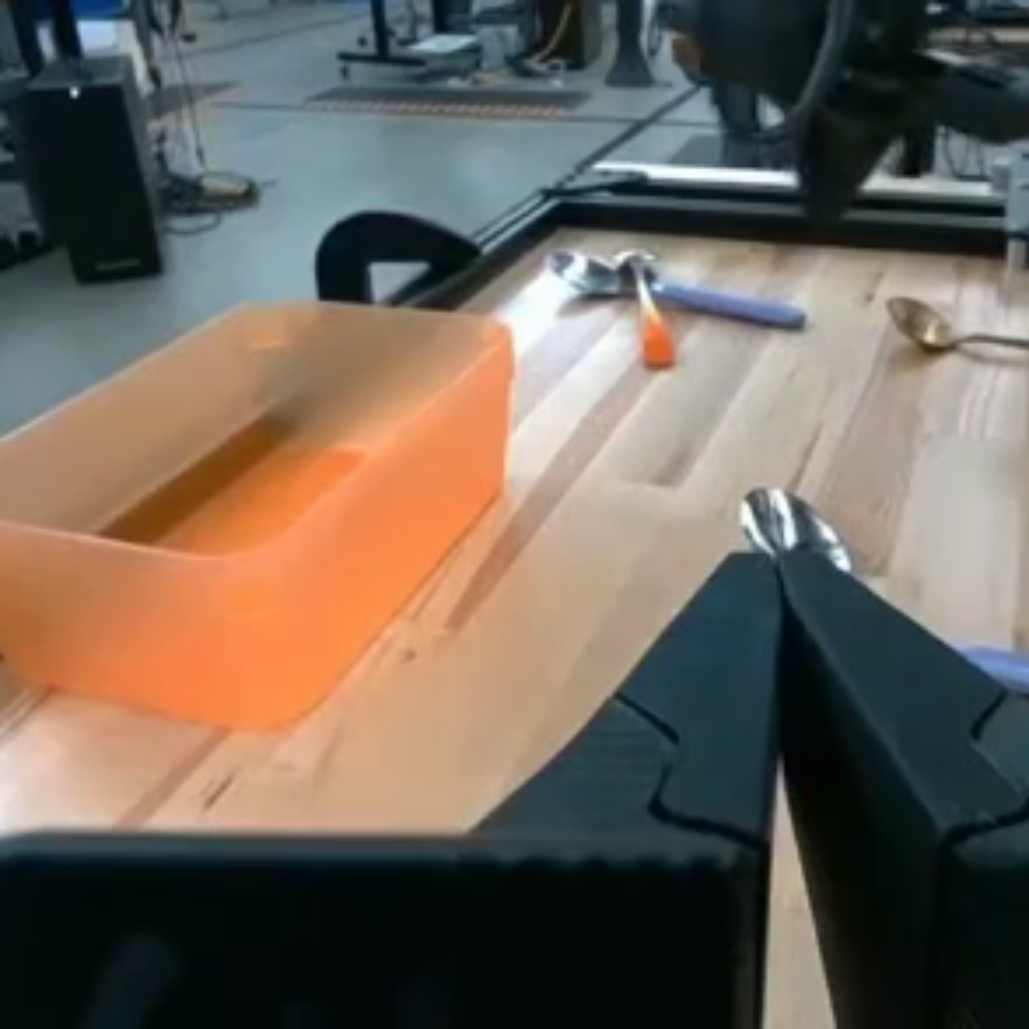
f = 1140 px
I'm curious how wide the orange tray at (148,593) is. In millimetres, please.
Best guess: 192 millimetres.
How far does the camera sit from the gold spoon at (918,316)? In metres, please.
It's roughly 0.601 metres from the lens.
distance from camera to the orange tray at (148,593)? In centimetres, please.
Roughly 31.3 centimetres from the viewpoint.
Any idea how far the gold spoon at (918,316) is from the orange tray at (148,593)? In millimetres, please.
Around 410 millimetres, point to point.
